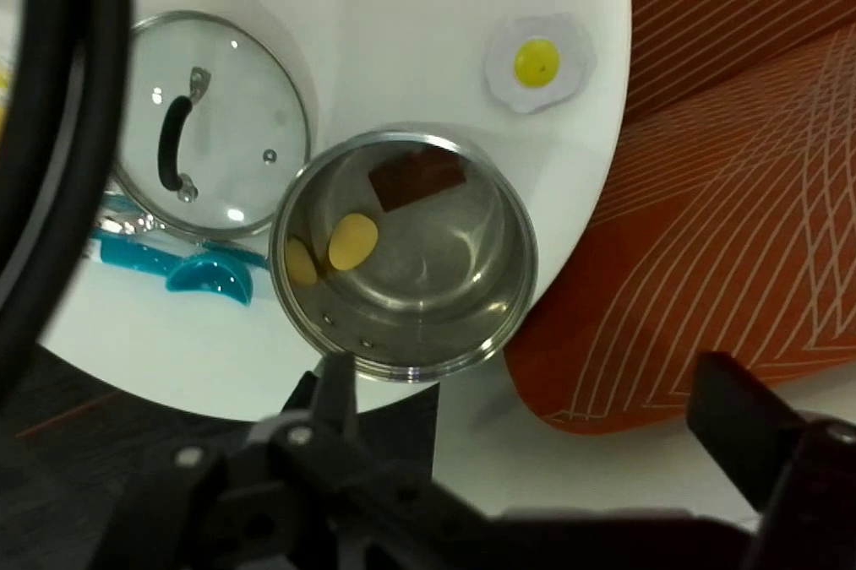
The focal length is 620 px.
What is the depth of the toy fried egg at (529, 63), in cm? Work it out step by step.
True size ≈ 7.3 cm
Edges: (486, 77), (590, 45)
Size in pixels = √((590 − 486)² + (77 − 45)²) = 109 px
Depth = focal length × true size ÷ size in pixels = 620 × 7.3 ÷ 109 = 41.5 cm
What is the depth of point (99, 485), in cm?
164.1
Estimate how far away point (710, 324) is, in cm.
45.9
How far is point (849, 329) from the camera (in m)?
0.42
